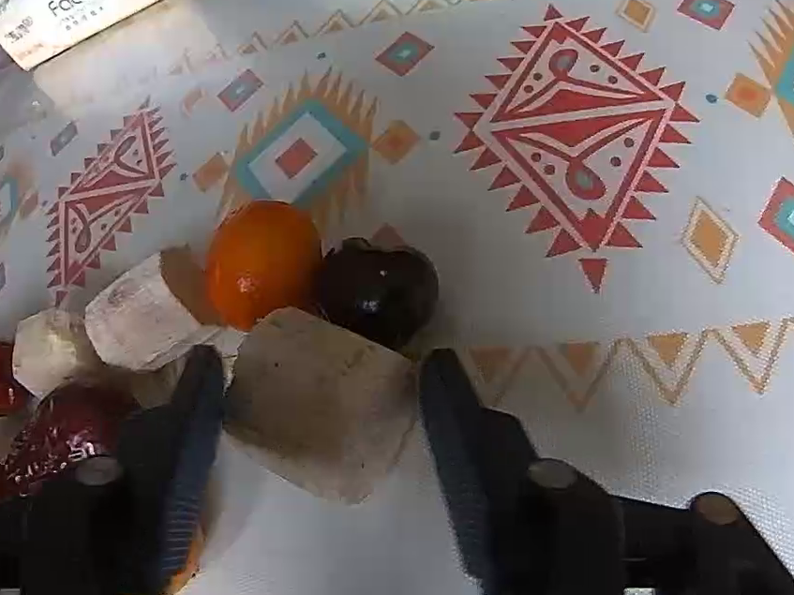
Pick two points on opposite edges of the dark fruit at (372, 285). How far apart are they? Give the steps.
Real size ≈ 2.8 cm
Edge pixels: (320, 262), (433, 313)
Apparent size = √((433 - 320)² + (313 - 262)²) = 124 px
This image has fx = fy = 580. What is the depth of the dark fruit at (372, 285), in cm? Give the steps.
Depth = focal length · real size / apparent size = 580 · 2.8 / 124 = 13.1 cm
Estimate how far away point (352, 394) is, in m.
0.103
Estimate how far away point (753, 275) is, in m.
0.106
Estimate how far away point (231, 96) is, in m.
0.233
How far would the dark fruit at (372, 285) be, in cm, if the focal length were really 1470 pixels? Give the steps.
Depth = focal length · real size / apparent size = 1470 · 2.8 / 124 = 33.2 cm
